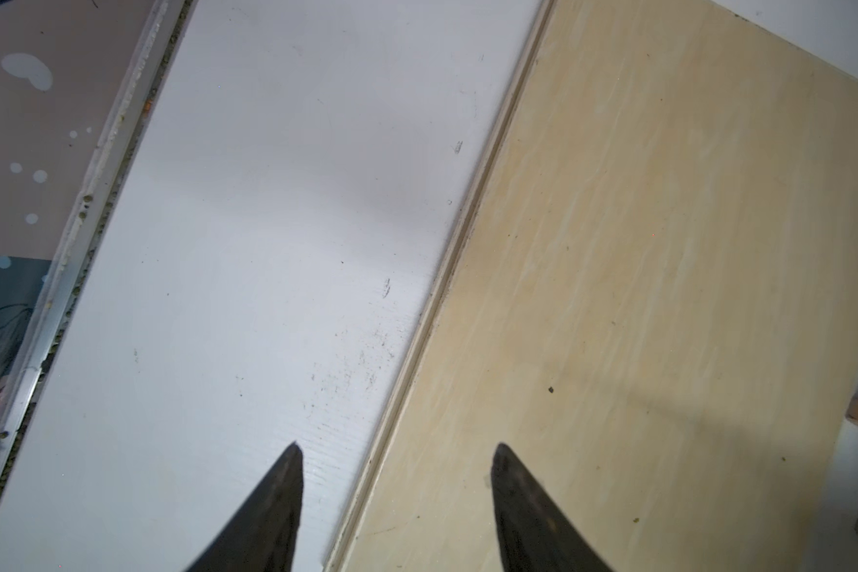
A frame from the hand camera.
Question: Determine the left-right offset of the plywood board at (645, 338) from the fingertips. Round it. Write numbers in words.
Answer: right by seventeen centimetres

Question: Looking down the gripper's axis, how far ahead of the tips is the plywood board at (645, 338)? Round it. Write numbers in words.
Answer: twelve centimetres

